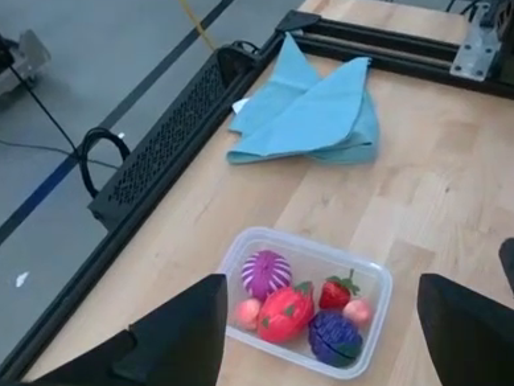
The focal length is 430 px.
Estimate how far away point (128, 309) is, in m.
0.491
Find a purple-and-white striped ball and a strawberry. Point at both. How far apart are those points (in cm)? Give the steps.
Purple-and-white striped ball: at (264, 272), depth ≈ 44.9 cm
Strawberry: at (338, 288), depth ≈ 44.7 cm
Difference in the image plane ≈ 7.9 cm
Depth difference = 44.9 - 44.7 = 0.2 cm
Straight-line distance = sqrt(difference in the image plane^2 + depth difference^2) = sqrt(7.9^2 + 0.2^2) = 7.9 cm
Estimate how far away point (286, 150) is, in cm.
56.3
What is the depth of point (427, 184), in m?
0.545
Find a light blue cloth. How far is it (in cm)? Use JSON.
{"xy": [305, 116], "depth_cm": 60.5}
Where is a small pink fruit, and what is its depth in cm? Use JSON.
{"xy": [356, 311], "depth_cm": 43.3}
